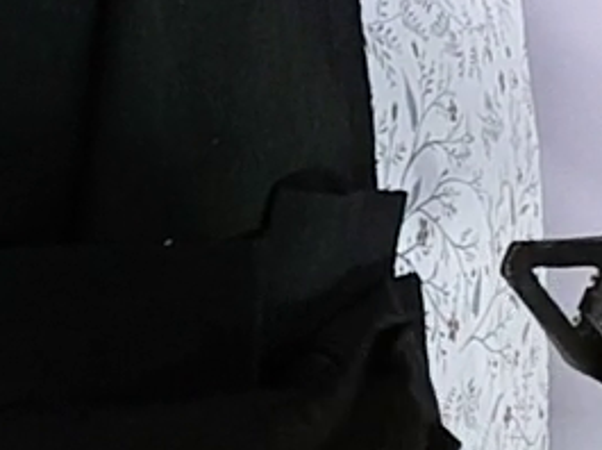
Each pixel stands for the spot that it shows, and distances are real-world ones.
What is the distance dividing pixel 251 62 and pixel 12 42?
87mm

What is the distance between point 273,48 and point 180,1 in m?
0.044

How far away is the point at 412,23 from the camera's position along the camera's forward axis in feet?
1.322

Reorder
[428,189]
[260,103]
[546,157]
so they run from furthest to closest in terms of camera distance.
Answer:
[546,157], [428,189], [260,103]

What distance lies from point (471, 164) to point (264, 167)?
0.907 feet

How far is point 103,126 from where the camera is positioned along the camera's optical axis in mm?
179

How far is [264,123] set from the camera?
0.237m

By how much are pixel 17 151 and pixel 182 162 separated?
0.053 meters

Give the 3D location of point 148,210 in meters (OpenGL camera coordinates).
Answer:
(-0.038, 0.004, -0.192)

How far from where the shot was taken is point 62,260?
165 millimetres

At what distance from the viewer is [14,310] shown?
0.156 metres

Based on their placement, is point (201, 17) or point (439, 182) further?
point (439, 182)

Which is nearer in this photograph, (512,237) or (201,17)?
(201,17)

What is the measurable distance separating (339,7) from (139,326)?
0.178 metres

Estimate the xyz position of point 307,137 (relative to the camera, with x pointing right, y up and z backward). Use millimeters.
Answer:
(2, 29, -260)

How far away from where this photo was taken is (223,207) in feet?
0.726

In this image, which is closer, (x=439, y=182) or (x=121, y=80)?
(x=121, y=80)

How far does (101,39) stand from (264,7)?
0.072 meters

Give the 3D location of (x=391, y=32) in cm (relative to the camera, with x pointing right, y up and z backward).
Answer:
(4.7, 9.4, -37.7)

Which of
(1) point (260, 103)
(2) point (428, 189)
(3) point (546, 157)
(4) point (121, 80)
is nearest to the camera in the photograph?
(4) point (121, 80)

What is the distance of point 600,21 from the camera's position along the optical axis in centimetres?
65.2

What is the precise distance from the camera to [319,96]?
0.266 m

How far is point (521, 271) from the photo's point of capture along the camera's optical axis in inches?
12.83
